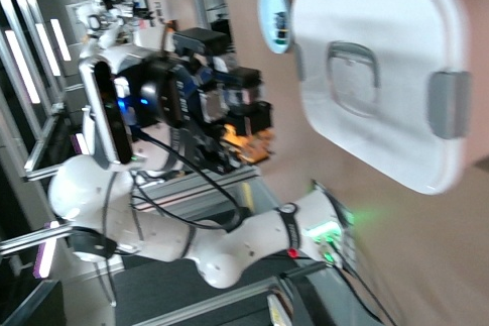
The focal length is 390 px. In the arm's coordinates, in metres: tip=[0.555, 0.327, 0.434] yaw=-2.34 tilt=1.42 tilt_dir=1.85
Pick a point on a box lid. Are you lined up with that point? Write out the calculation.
Box lid: pixel (366, 69)
Going straight down, the gripper lands: right of the image
Gap right in the image ≈ -0.192 m
Gap up in the image ≈ -0.214 m
Image right, in the arm's axes = (cos(yaw), sin(yaw)) = (cos(-2.34), sin(-2.34)) = (-0.696, -0.718)
Image up, in the arm's axes = (-sin(yaw), cos(yaw)) = (0.718, -0.696)
Move = gap right · image right + gap up · image up = -0.192 · (-0.696, -0.718) + (-0.214) · (0.718, -0.696) = (-0.020, 0.287) m
Target = tip + move = (0.555, 0.327) + (-0.020, 0.287) = (0.535, 0.614) m
Distance to move = √((-0.020)² + 0.287²) = 0.288 m
Lined up (within 0.02 m)? 0.288 ≥ 0.02, so no
